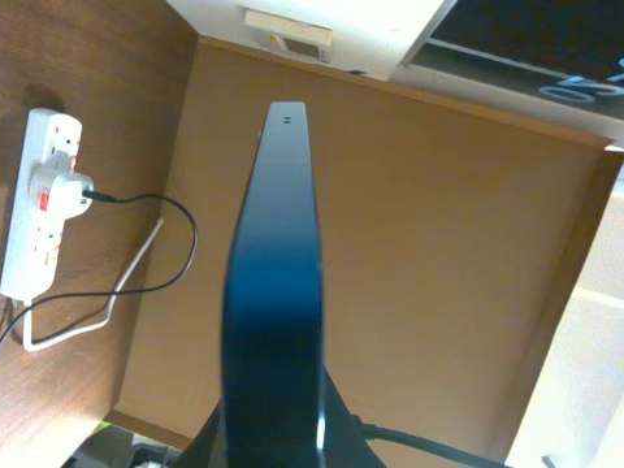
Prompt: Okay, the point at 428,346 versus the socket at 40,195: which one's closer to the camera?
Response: The socket at 40,195.

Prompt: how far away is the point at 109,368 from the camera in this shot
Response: 32.2 in.

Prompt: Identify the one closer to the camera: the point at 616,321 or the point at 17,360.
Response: The point at 17,360.

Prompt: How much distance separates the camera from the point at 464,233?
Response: 31.4 in.

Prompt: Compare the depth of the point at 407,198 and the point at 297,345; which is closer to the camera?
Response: The point at 297,345.

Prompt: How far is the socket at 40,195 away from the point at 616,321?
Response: 113.5 in.

